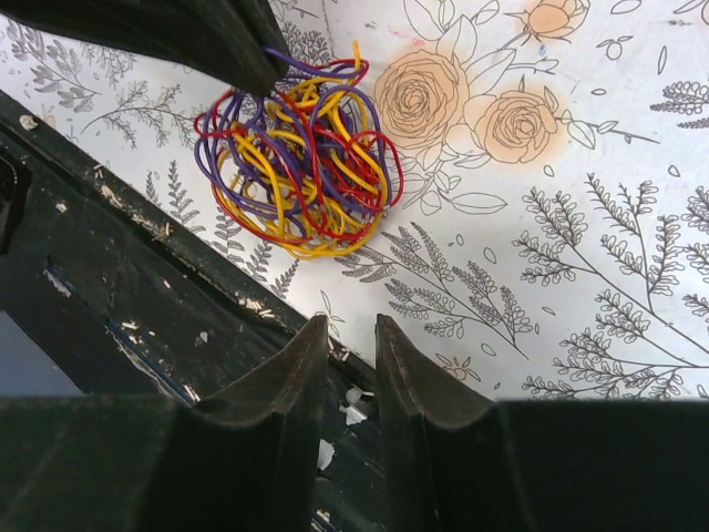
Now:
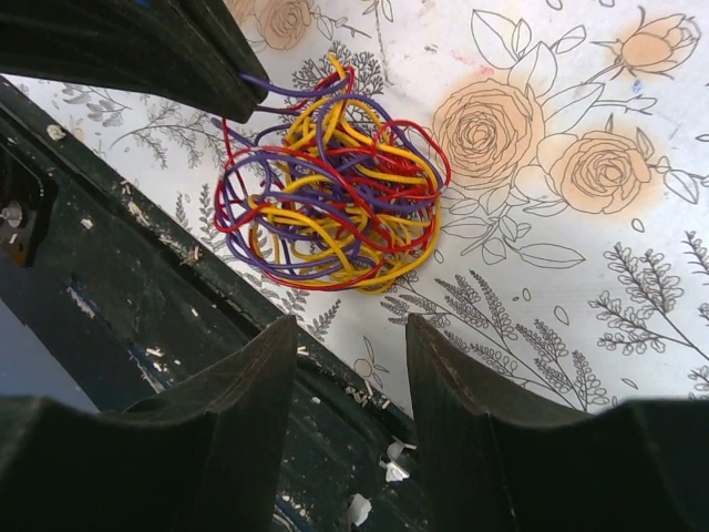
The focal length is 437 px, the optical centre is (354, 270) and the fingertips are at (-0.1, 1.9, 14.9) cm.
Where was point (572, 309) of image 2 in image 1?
[498, 249]
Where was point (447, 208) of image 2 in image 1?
[389, 168]
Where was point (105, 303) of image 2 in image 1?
[81, 282]
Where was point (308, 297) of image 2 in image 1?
[270, 259]
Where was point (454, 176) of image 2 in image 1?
[394, 138]
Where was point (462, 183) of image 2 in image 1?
[401, 144]
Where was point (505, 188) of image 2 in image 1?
[438, 146]
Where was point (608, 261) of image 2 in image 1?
[526, 204]
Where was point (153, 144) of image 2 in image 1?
[123, 126]
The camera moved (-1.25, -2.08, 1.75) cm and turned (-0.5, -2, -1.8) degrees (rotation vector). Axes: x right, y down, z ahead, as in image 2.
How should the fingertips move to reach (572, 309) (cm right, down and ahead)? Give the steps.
In image 1: (498, 249)
Lens distortion: small
Without the rotation = (498, 249) rotated by (0.5, 2, 1.8) degrees = (516, 250)
Disparity in y = 250 − 309 = -59 px
Pixels from centre = 250 − 270 = -20 px
Depth = (focal length × move down − pixels from centre × move ahead) ÷ disparity = (437 × (-2.08) − (-20) × 1.75) ÷ (-59) = (-908.96 − (-35)) ÷ (-59) = -873.96 ÷ (-59) = 14.8 cm
Right of the camera = (x − centre x) × depth ÷ focal length = (572 − 354) × 14.8 ÷ 437 = 7.4 cm
Down from the camera = (y − centre y) × depth ÷ focal length = (309 − 270) × 14.8 ÷ 437 = 1.3 cm
Offset = (right, down, depth) − fingertips = (7.4, 1.3, 14.8) − (-0.1, 1.9, 14.9) = (7.5, -0.6, -0.1) cm
Between the fingers? no
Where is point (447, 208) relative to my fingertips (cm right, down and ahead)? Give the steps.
In image 1: (389, 168)
Lens distortion: small
Without the rotation = (389, 168) rotated by (0.5, 2, 1.8) degrees = (408, 165)
Disparity in y = 165 − 208 = -43 px
Pixels from centre = 165 − 270 = -105 px
Depth = (focal length × move down − pixels from centre × move ahead) ÷ disparity = (437 × (-2.08) − (-105) × 1.75) ÷ (-43) = (-908.96 − (-183.75)) ÷ (-43) = -725.21 ÷ (-43) = 16.9 cm
Right of the camera = (x − centre x) × depth ÷ focal length = (447 − 354) × 16.9 ÷ 437 = 3.6 cm
Down from the camera = (y − centre y) × depth ÷ focal length = (208 − 270) × 16.9 ÷ 437 = -2.4 cm
Offset = (right, down, depth) − fingertips = (3.6, -2.4, 16.9) − (-0.1, 1.9, 14.9) = (3.7, -4.3, 2.0) cm
Between the fingers? no
